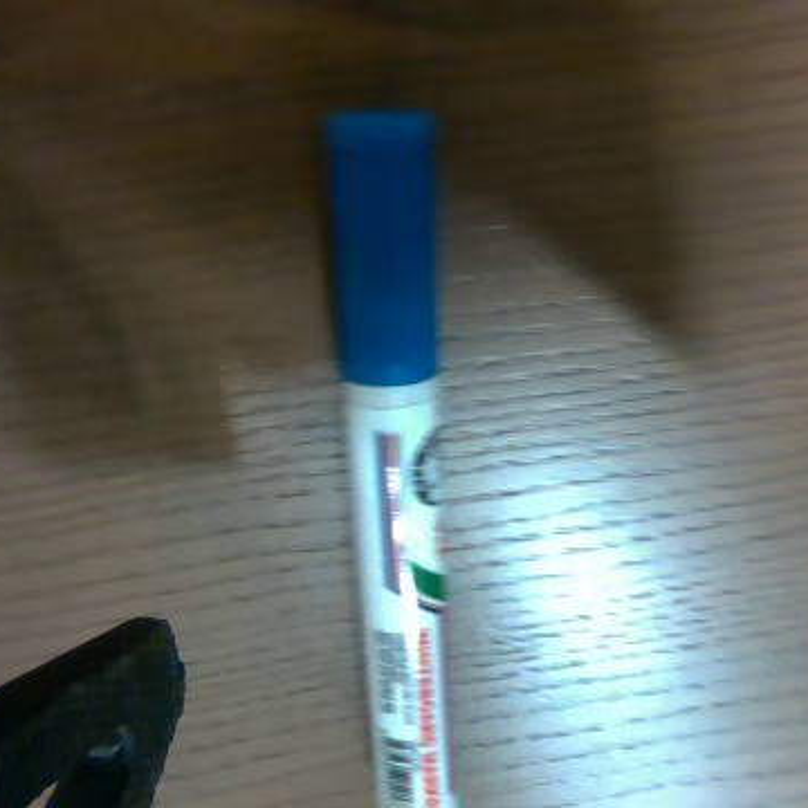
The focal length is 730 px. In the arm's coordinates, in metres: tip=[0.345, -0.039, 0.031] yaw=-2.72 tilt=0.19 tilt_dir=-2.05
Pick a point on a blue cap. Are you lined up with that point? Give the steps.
Blue cap: at (380, 142)
Going straight down, the gripper lands at: (471, 506)
Gap right in the image ≈ -0.013 m
Gap up in the image ≈ 0.064 m
Image right, in the arm's axes = (cos(yaw), sin(yaw)) = (cos(-2.72), sin(-2.72)) = (-0.912, -0.409)
Image up, in the arm's axes = (-sin(yaw), cos(yaw)) = (0.409, -0.912)
Move = gap right × image right + gap up × image up = -0.013 × (-0.912, -0.409) + 0.064 × (0.409, -0.912) = (0.038, -0.053) m
New position = tip + move = (0.345, -0.039) + (0.038, -0.053) = (0.383, -0.092) m
Length of the move = √(0.038² + (-0.053)²) = 0.065 m
Lined up (within 0.02 m)? 0.065 ≥ 0.02, so no
